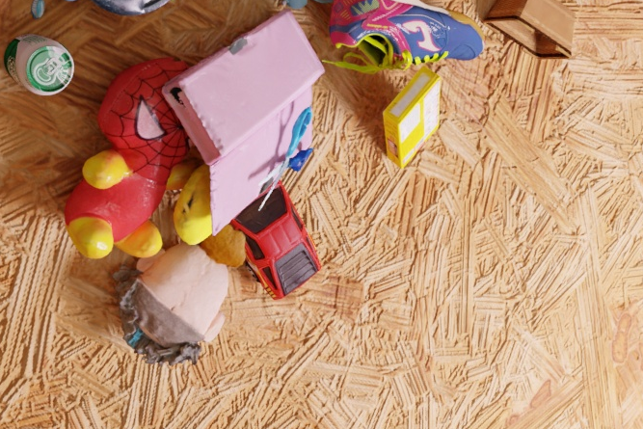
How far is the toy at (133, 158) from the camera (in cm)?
91.1
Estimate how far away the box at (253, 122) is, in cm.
93.6
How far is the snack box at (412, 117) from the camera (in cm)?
104.9
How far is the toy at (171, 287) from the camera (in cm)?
97.8
